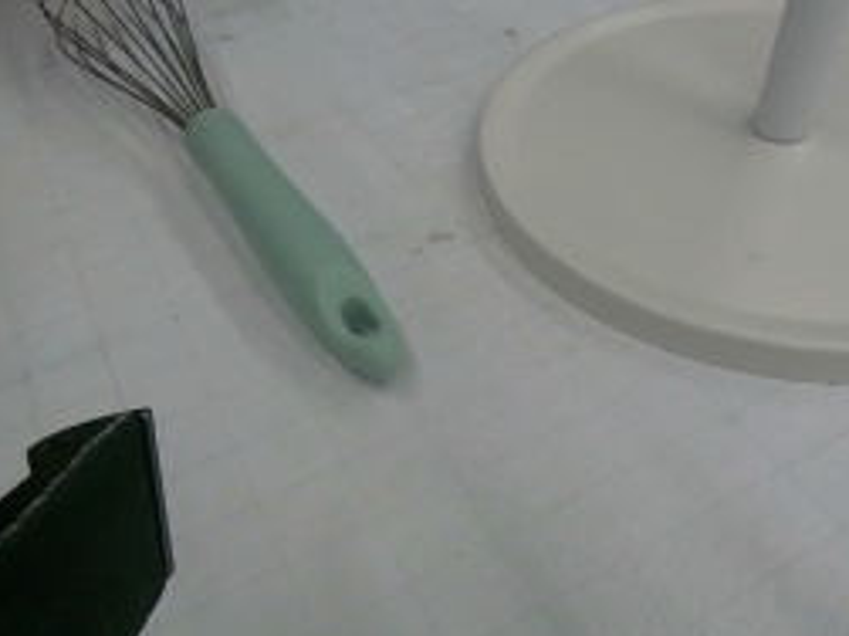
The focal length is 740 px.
**Question:** Swiping on a touchscreen showing this image from the mint-green handle straight over to the whisk, would the swipe go right or left?
**Answer:** Left.

**Question:** Which side of the whisk is the inner side, facing the mint-green handle, in the image, right or left?
**Answer:** Right.

**Question:** Leaving out the nearer of the mint-green handle and the whisk to the camera, is the mint-green handle the one left?
**Answer:** No.

**Question:** Discarding the one that sits lower in the picture, which of the whisk or the mint-green handle is kept?
**Answer:** The whisk.

